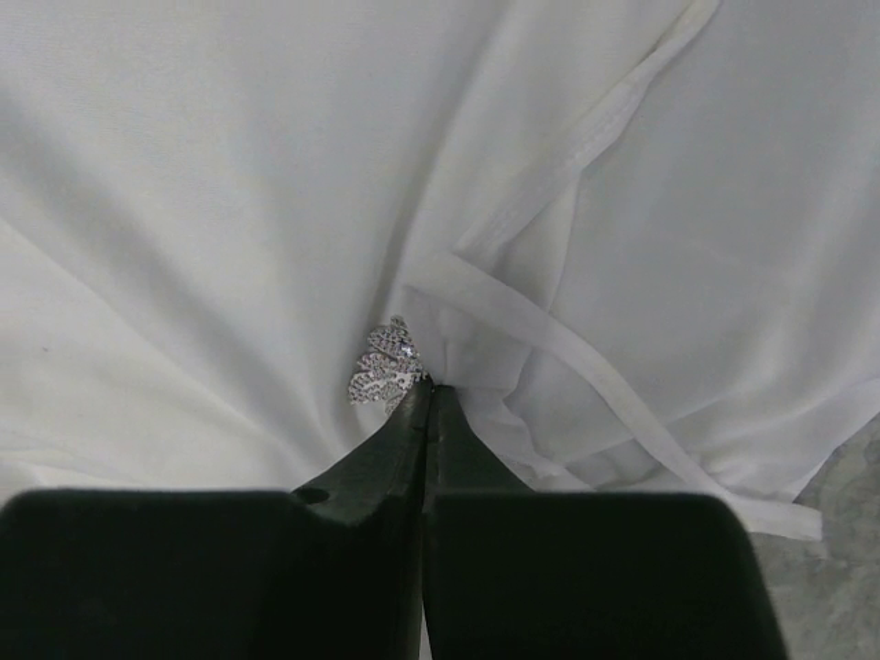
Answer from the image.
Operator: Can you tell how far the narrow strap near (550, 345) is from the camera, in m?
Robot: It's roughly 0.147 meters from the lens.
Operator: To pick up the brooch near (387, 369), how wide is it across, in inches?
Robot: Approximately 0.7 inches.
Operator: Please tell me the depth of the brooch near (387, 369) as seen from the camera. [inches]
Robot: Looks like 5.9 inches.
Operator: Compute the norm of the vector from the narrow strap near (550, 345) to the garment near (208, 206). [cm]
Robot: The distance is about 9.3 centimeters.
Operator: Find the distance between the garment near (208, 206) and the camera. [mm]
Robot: The depth is 126 millimeters.
